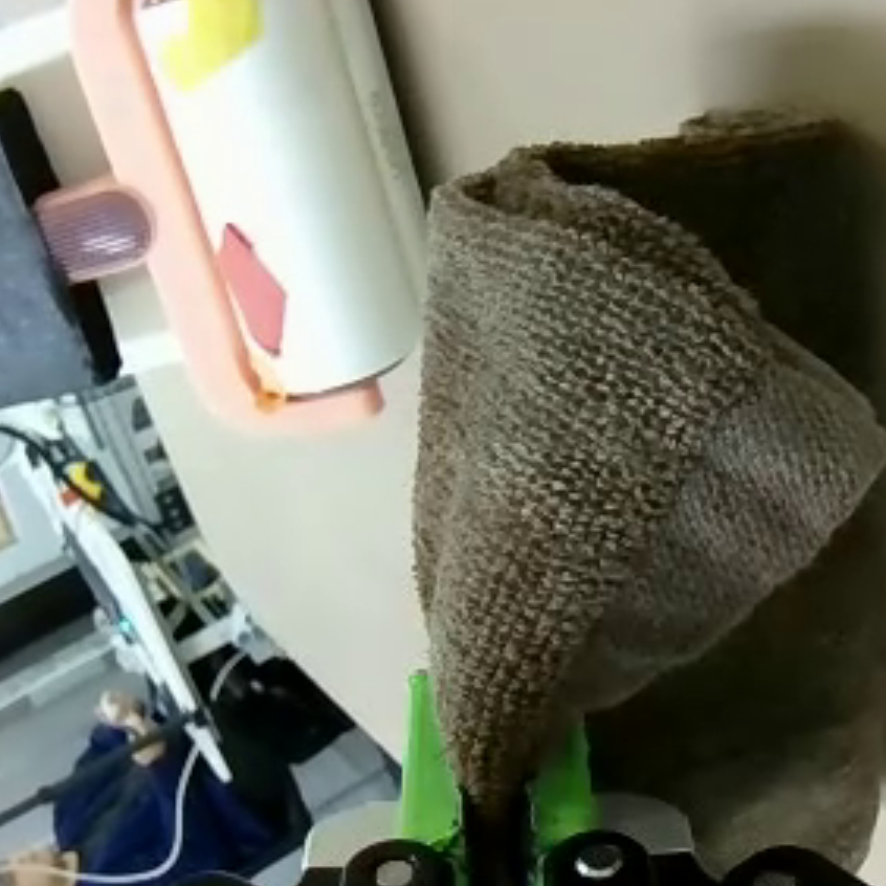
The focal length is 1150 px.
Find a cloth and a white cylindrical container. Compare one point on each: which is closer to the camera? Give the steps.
Cloth: pixel (645, 450), depth ≈ 11.2 cm
White cylindrical container: pixel (268, 120), depth ≈ 26.1 cm
Depths: 11.2 < 26.1
Closer to the camera: cloth
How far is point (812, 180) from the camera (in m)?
0.17
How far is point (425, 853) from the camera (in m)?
0.10
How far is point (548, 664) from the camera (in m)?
0.12
